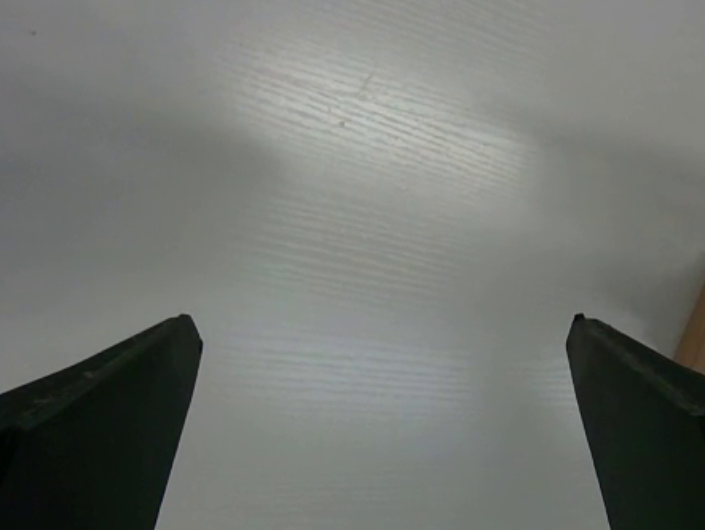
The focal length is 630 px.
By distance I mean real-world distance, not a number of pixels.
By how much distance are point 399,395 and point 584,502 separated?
175 millimetres

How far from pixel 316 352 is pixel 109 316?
0.303ft

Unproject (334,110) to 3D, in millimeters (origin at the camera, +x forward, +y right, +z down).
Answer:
(267, -7, -66)

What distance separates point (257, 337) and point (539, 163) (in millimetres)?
162

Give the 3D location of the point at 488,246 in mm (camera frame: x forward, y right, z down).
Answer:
(314, 70, -9)

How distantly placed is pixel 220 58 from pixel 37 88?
6.6cm

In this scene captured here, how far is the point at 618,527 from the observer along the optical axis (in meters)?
0.112

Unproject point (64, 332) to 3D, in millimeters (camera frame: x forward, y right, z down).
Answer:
(263, -116, 27)

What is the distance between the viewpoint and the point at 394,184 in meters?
0.287

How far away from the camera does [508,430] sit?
360mm

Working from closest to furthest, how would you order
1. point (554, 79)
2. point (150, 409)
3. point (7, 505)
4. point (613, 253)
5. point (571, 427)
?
point (7, 505) → point (150, 409) → point (554, 79) → point (613, 253) → point (571, 427)

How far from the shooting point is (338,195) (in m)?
0.280

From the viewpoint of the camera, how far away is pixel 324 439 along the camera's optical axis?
12.62 inches

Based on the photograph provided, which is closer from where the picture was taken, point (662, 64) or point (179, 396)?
point (179, 396)

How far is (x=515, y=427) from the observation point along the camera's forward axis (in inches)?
14.23

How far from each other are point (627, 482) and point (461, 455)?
258 mm

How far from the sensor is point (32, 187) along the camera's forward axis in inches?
9.51

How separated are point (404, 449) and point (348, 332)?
8.1 cm

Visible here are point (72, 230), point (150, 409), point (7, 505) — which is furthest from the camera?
point (72, 230)

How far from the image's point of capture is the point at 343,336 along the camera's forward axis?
0.304 m

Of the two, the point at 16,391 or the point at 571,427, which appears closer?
the point at 16,391

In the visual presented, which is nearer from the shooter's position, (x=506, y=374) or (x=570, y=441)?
(x=506, y=374)

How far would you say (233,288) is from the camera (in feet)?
0.915
